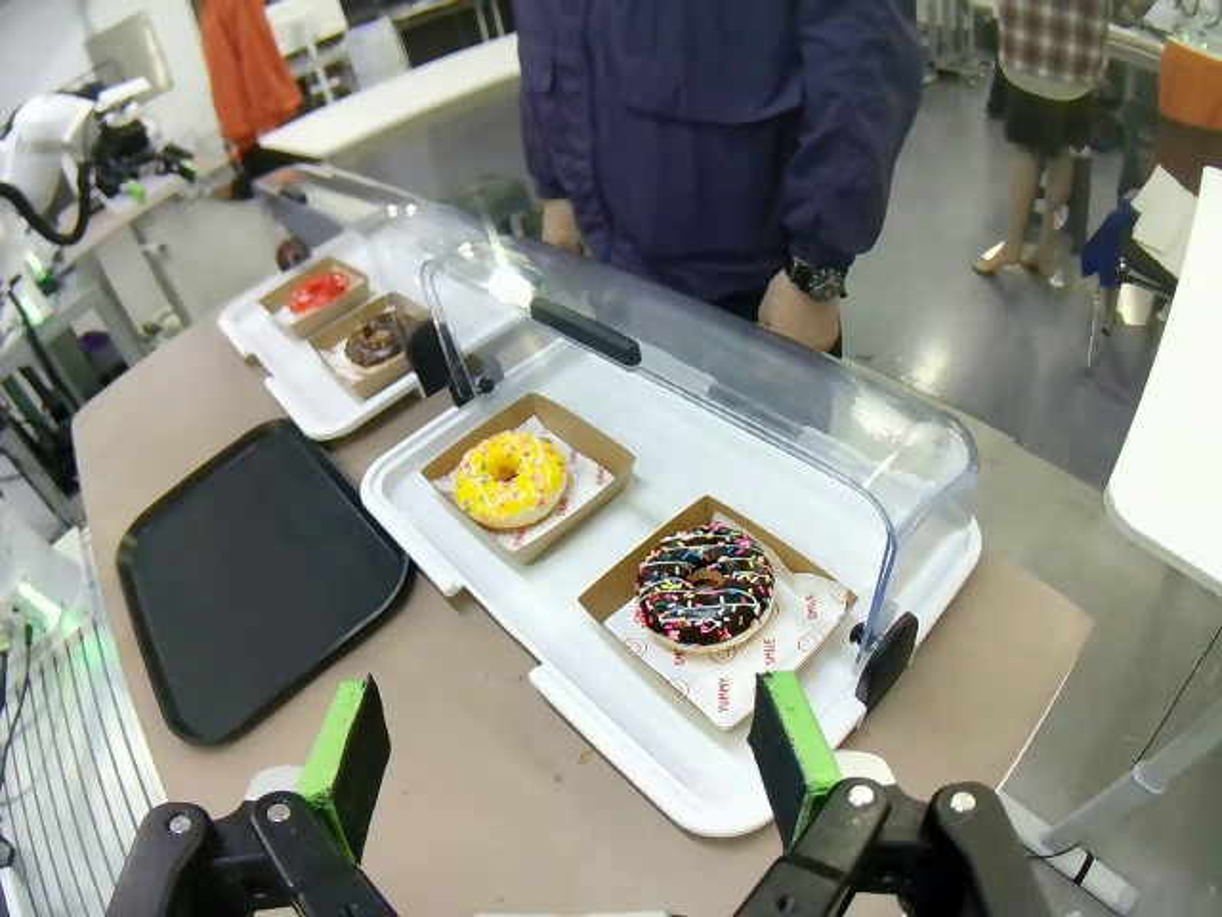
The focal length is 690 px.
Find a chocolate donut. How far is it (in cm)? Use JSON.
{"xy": [707, 583], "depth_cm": 44.4}
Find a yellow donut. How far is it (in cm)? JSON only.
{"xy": [510, 478], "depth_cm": 56.6}
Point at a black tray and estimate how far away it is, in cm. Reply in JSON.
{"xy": [256, 568], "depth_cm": 58.0}
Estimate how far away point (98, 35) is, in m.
2.395
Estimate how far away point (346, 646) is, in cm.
50.2
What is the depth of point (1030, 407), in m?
1.734
